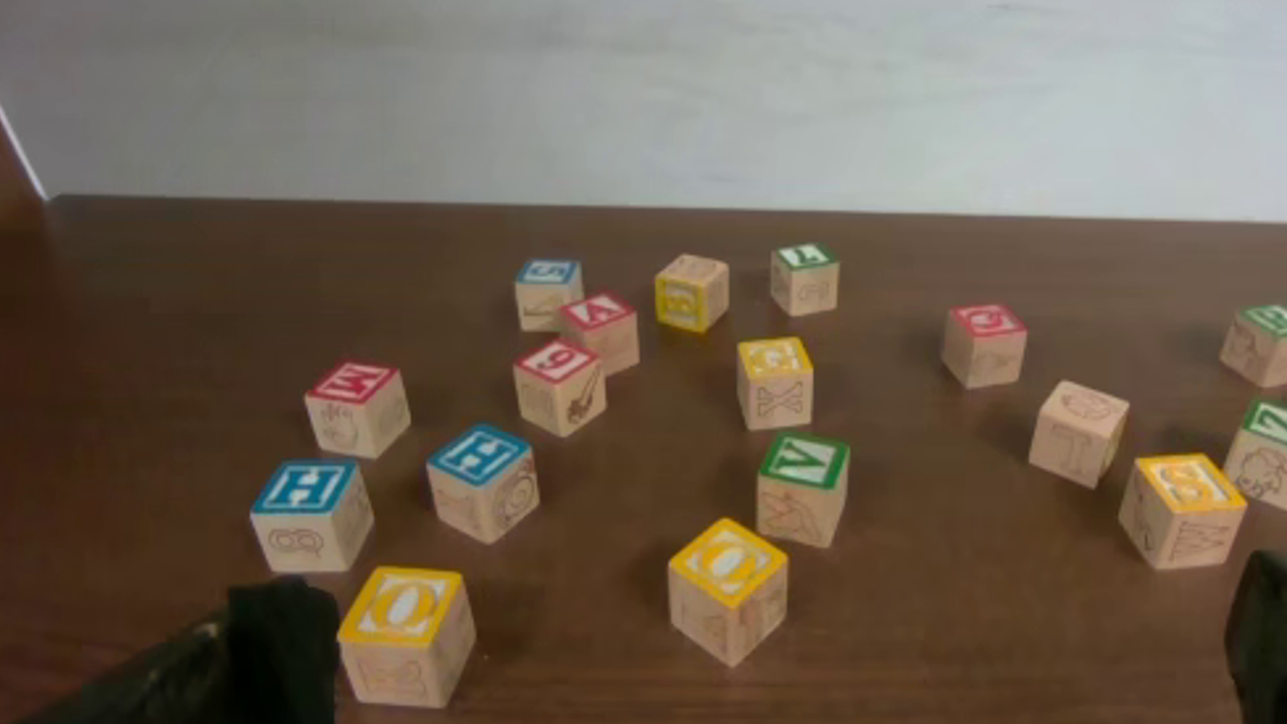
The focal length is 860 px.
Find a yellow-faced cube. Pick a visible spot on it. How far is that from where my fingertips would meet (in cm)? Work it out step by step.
Where the fingertips would meet: pixel (747, 620), depth ≈ 9.5 cm
Yellow-faced cube: pixel (1185, 504), depth ≈ 32.1 cm
Ahead = object depth − fingertip depth = 32.1 − 9.5 = 22.6 cm
Right of the fingertips ≈ 16.3 cm
Down from the fingertips ≈ 3.7 cm
Total distance = √(ahead² + right² + down²) = √(22.6² + 16.3² + 3.7²) = 28.1 cm
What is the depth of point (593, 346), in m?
0.434
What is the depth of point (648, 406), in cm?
42.3
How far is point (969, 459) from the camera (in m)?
0.389
